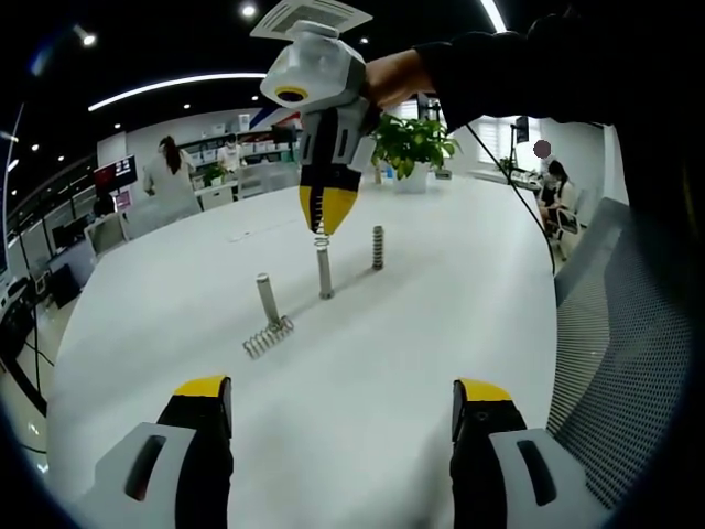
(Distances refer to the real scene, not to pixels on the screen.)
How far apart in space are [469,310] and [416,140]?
724 mm

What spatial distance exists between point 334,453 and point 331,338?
106 millimetres

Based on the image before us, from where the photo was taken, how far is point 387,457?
4.20 inches

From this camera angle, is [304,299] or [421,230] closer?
[304,299]

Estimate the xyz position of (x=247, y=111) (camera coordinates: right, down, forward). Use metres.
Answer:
(-2.491, -4.031, 4.351)

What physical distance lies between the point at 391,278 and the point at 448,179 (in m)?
1.38

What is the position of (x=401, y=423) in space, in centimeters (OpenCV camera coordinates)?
(3.5, 9.7, 12.7)

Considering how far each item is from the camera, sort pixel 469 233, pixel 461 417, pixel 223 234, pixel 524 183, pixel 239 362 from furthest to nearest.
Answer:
pixel 524 183
pixel 223 234
pixel 469 233
pixel 239 362
pixel 461 417

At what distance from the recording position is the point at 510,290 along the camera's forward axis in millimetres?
247

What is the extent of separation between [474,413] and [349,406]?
0.10m

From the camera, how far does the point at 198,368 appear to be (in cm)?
16.7

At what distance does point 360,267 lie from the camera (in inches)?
12.73

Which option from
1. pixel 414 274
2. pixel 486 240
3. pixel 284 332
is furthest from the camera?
pixel 486 240

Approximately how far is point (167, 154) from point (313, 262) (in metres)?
2.35

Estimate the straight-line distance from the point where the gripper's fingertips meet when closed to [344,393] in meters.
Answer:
0.05

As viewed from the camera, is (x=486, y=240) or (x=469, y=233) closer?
(x=486, y=240)

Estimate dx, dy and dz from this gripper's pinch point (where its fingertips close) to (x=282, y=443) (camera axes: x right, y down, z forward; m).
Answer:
(-0.045, 0.049, 0.001)

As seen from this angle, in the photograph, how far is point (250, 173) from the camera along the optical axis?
2.48 m

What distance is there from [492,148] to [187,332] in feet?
18.53

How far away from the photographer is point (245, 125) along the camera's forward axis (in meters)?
4.27

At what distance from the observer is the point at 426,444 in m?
0.11

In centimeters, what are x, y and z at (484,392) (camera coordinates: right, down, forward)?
(6.0, 5.2, 8.1)

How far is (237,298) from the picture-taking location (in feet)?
0.88

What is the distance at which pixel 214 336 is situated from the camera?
0.676ft

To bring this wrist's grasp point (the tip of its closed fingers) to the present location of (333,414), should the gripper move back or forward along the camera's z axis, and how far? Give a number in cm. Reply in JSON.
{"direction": "forward", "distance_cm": 2.1}

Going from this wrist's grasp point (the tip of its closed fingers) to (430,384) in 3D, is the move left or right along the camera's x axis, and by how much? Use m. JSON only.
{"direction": "right", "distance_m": 0.058}

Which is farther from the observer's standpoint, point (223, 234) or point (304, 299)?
point (223, 234)
